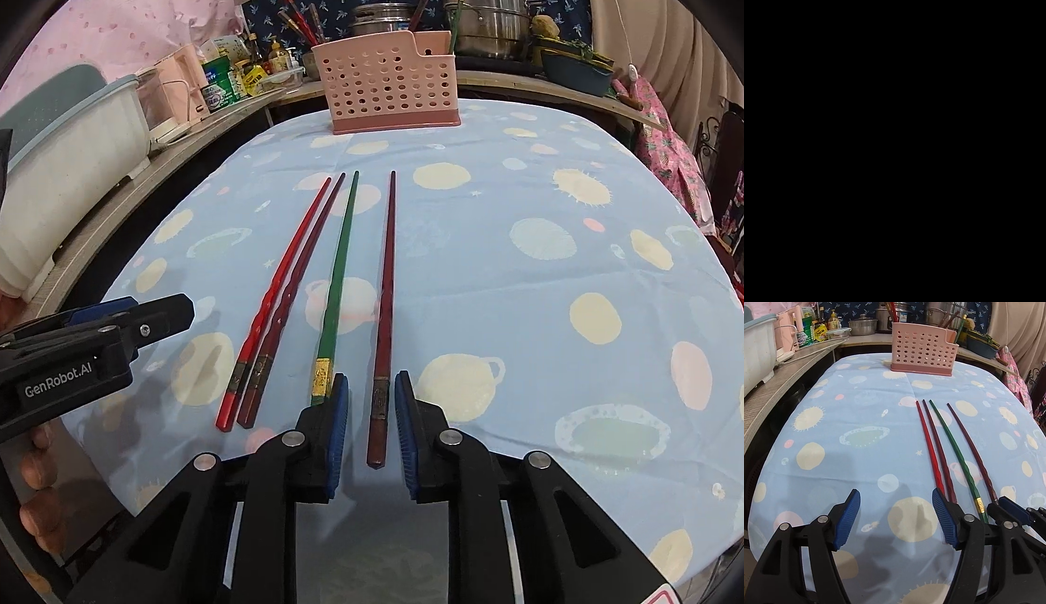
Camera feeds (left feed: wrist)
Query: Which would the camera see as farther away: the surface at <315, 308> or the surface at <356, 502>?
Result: The surface at <315, 308>.
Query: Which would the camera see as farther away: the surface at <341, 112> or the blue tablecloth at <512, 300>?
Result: The surface at <341, 112>.
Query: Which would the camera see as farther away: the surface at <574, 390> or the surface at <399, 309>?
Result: The surface at <399, 309>.
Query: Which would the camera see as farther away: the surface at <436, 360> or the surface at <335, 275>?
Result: The surface at <335, 275>.
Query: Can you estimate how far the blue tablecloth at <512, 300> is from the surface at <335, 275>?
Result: 4.1 inches.
